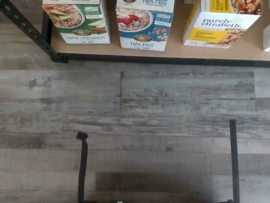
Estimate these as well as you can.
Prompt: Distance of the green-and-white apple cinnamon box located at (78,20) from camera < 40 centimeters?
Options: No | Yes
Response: No

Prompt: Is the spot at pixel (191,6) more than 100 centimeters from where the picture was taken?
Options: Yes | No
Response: No

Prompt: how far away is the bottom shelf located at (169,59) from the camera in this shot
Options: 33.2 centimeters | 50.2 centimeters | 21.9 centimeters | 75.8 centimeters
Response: 75.8 centimeters

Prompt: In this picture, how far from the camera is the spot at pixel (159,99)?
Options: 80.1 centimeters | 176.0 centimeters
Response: 80.1 centimeters

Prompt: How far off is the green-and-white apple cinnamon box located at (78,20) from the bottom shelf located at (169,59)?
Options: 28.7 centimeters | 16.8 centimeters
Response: 28.7 centimeters

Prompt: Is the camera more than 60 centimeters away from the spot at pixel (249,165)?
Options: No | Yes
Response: Yes

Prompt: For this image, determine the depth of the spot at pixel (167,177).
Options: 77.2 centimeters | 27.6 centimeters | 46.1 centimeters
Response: 77.2 centimeters

